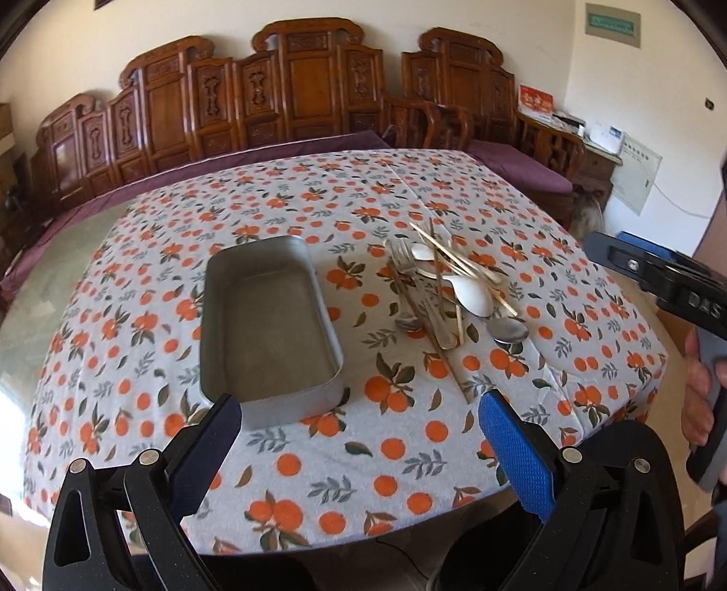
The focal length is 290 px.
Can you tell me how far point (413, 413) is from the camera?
24.8 cm

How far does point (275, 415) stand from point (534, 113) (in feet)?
6.519

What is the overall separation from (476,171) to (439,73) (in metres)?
0.953

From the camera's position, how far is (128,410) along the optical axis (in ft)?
0.734

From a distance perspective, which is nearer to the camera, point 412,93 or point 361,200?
point 361,200

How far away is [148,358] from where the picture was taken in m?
0.273

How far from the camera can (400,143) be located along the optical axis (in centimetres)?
107.6

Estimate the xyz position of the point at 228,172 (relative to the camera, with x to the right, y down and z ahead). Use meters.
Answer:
(-0.346, -0.322, 0.659)

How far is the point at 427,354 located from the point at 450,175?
1.709ft

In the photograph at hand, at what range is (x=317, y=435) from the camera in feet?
0.759

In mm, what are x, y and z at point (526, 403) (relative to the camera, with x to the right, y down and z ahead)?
(166, 108, 251)

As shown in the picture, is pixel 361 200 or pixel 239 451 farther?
pixel 361 200

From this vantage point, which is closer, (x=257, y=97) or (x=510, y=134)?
(x=257, y=97)

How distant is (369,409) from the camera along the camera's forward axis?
252 millimetres

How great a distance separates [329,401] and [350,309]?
12.6 centimetres

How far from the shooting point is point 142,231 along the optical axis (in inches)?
18.71

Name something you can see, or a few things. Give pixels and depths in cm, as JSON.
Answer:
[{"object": "table", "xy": [341, 465], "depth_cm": 21.4}, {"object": "empty grey metal tin", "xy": [265, 326], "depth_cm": 31.4}]

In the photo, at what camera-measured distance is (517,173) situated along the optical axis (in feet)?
3.179
